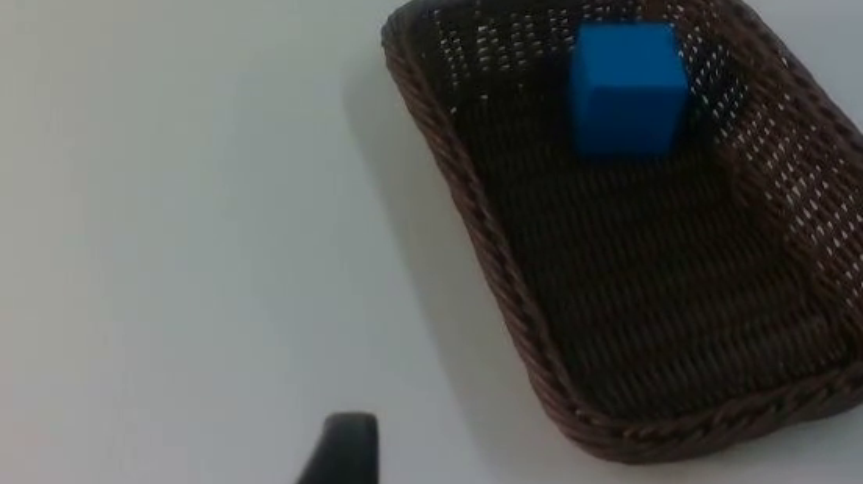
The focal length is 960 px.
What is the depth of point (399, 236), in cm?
51.0
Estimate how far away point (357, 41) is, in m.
0.619
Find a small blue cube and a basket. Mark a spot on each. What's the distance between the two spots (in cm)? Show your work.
Small blue cube: pixel (629, 75), depth ≈ 49.1 cm
Basket: pixel (677, 291), depth ≈ 47.1 cm
Gap in the image plane ≈ 11.0 cm
Depth gap = 49.1 - 47.1 = 2.0 cm
Distance = √(gap in the image plane² + depth gap²) = √(11.0² + 2.0²) = 11.2 cm
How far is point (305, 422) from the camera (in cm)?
44.1
